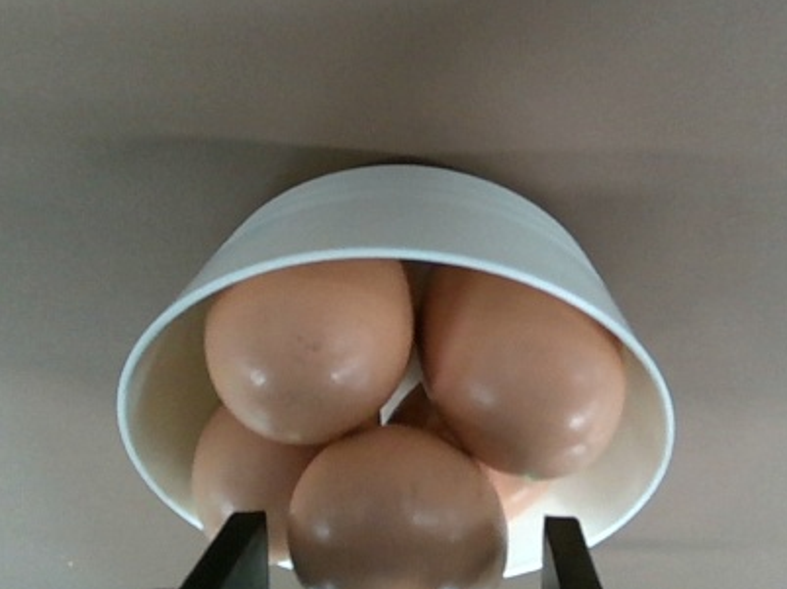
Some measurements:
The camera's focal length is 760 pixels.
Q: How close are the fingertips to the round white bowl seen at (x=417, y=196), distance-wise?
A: ~3.0 inches.
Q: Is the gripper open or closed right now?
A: Open
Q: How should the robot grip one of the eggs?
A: Gently, so the shell doesn't crack
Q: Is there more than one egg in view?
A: Yes, there are several brown eggs.
